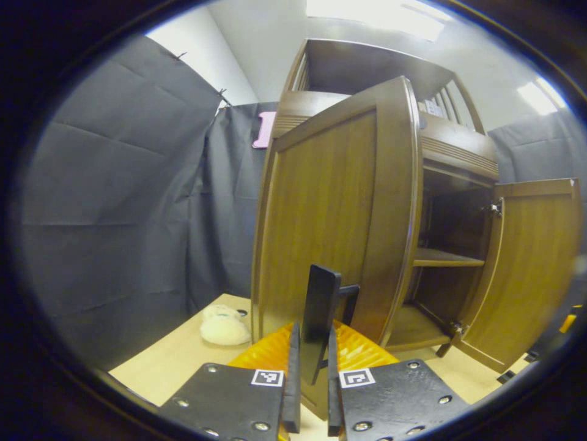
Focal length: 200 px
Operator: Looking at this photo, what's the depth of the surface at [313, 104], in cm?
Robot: 39.1 centimetres
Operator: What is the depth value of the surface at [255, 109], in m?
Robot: 1.386 metres
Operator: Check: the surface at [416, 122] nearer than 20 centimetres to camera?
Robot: Yes
